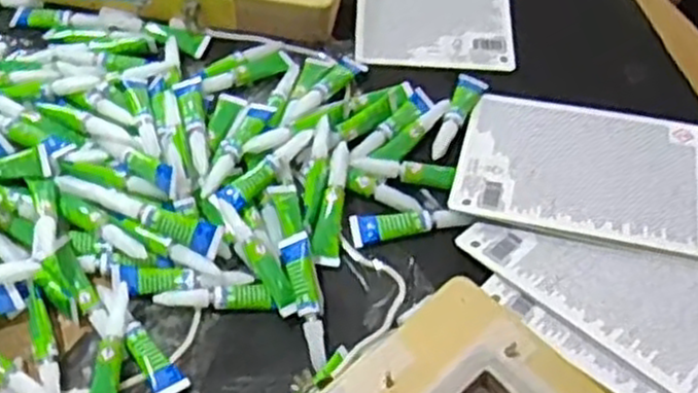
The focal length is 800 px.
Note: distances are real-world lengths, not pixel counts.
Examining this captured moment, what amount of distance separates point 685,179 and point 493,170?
11.4 centimetres

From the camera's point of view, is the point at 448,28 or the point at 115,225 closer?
the point at 115,225

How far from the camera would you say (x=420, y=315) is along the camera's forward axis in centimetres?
43.5

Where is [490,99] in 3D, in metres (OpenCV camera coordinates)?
(0.097, -0.068, 0.566)

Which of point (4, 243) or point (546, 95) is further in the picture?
point (546, 95)

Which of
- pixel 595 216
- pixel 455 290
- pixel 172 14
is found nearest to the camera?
pixel 455 290

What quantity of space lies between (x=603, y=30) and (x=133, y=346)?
421 millimetres

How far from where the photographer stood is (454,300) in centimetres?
44.2

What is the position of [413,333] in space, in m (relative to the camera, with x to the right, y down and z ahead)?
(0.033, 0.072, 0.428)

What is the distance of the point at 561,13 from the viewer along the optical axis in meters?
0.615

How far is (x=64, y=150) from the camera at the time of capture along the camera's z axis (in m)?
0.490

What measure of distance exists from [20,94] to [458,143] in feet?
0.966

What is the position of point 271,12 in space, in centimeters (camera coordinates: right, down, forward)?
(-5.7, -13.4, 57.8)

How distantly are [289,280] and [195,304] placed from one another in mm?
57

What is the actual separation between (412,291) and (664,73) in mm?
268

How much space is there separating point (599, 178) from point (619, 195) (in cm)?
1.7

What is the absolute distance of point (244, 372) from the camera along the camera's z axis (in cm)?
44.8

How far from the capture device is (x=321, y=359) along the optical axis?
45.1cm

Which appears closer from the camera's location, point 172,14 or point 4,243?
point 4,243

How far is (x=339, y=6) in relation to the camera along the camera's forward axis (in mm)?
596

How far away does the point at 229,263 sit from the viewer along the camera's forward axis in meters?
0.484

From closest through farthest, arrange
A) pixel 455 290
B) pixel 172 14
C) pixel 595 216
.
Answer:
1. pixel 455 290
2. pixel 595 216
3. pixel 172 14

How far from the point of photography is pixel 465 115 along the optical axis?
552 mm
